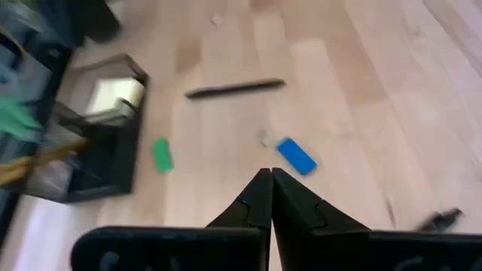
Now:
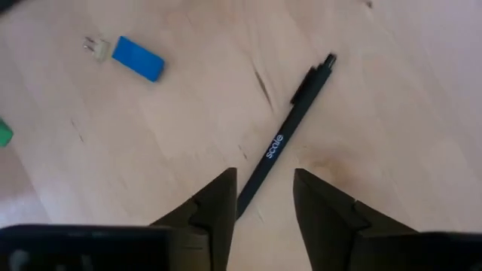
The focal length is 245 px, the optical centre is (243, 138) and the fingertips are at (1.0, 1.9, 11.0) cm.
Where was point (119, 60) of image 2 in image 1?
[281, 152]
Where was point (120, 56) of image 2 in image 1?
[283, 150]
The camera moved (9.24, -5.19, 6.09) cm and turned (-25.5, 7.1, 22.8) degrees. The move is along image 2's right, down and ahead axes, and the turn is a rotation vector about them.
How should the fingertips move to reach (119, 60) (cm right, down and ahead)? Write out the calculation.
In image 1: (281, 152)
Lens distortion: small
With the camera's turn undone = (281, 152) rotated by (25.5, -7.1, -22.8) degrees = (232, 30)
Parallax in x = 232 - 119 = 113 px
Pixels from centre = 232 - 243 = -11 px
Depth = (focal length · move right - pixels from centre · move ahead) / parallax = (245 · 9.24 - (-11) · 6.09) / 113 = (2263.8 - (-66.99)) / 113 = 2330.79 / 113 = 20.6 cm
Right of the camera = (x - centre x) · depth / focal length = (119 - 243) · 20.6 / 245 = -10.4 cm
Down from the camera = (y - centre y) · depth / focal length = (60 - 138) · 20.6 / 245 = -6.6 cm
From the fingertips = (right, down, depth) - fingertips = (-10.4, -6.6, 20.6) - (1.0, 1.9, 11.0) = (-11.4, -8.5, 9.6) cm
Between the fingers? no
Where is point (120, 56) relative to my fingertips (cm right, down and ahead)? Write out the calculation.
In image 1: (283, 150)
Lens distortion: small
With the camera's turn undone = (283, 150) rotated by (25.5, -7.1, -22.8) degrees = (234, 27)
Parallax in x = 234 - 120 = 114 px
Pixels from centre = 234 - 243 = -9 px
Depth = (focal length · move right - pixels from centre · move ahead) / parallax = (245 · 9.24 - (-9) · 6.09) / 114 = (2263.8 - (-54.81)) / 114 = 2318.61 / 114 = 20.3 cm
Right of the camera = (x - centre x) · depth / focal length = (120 - 243) · 20.3 / 245 = -10.2 cm
Down from the camera = (y - centre y) · depth / focal length = (56 - 138) · 20.3 / 245 = -6.8 cm
From the fingertips = (right, down, depth) - fingertips = (-10.2, -6.8, 20.3) - (1.0, 1.9, 11.0) = (-11.2, -8.7, 9.3) cm
Between the fingers? no
